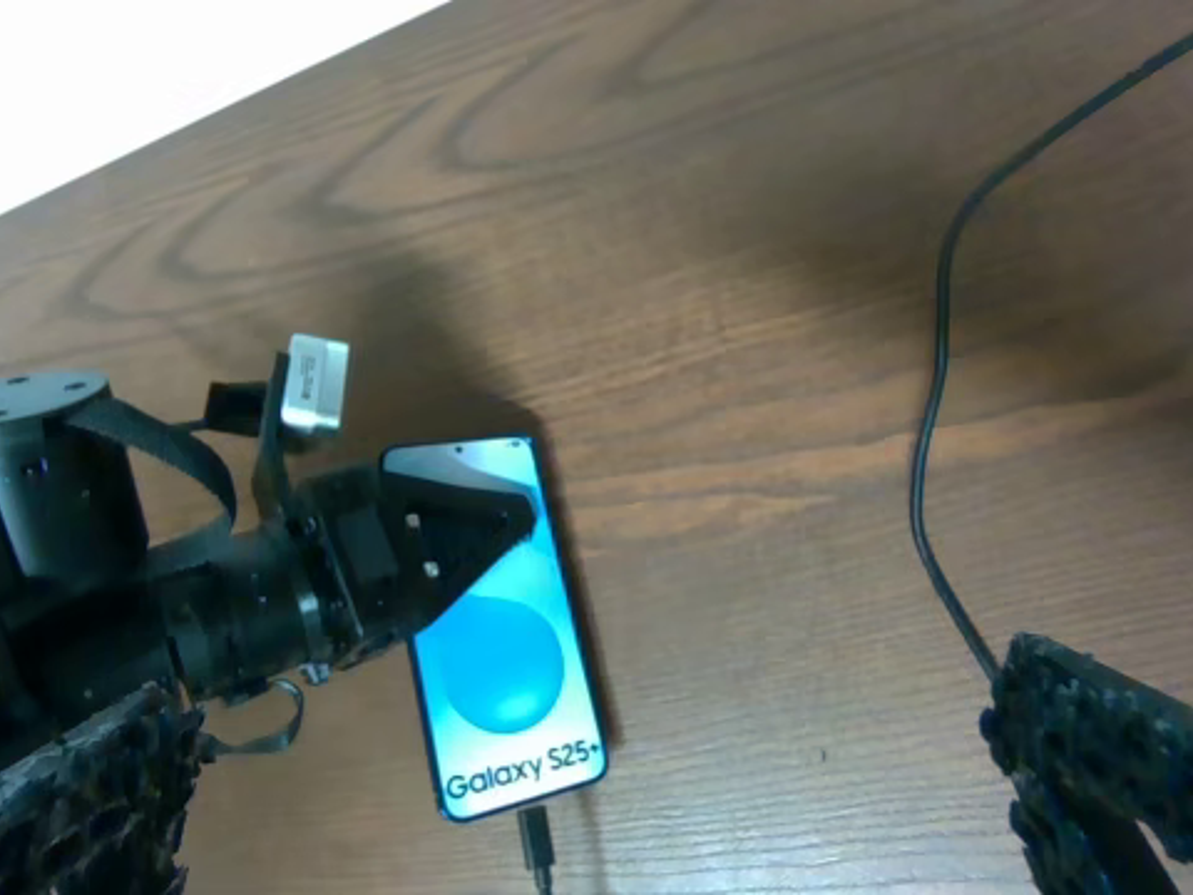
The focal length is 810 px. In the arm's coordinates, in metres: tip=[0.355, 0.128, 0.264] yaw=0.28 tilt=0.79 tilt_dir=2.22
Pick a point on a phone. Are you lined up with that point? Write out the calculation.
Phone: pixel (513, 737)
Going straight down, the gripper lands at: (779, 704)
Error right in the image ≈ -0.107 m
Error up in the image ≈ -0.014 m
Image right, in the arm's axes = (cos(yaw), sin(yaw)) = (cos(0.28), sin(0.28)) = (0.961, 0.276)
Image up, in the arm's axes = (-sin(yaw), cos(yaw)) = (-0.276, 0.961)
Move = error right * image right + error up * image up = -0.107 * (0.961, 0.276) + (-0.014) * (-0.276, 0.961) = (-0.099, -0.043) m
Goal = tip + move = (0.355, 0.128) + (-0.099, -0.043) = (0.256, 0.085) m
Length of the move = sqrt((-0.099)^2 + (-0.043)^2) = 0.108 m
Lined up (within 0.02 m)? 0.108 >= 0.02, so no
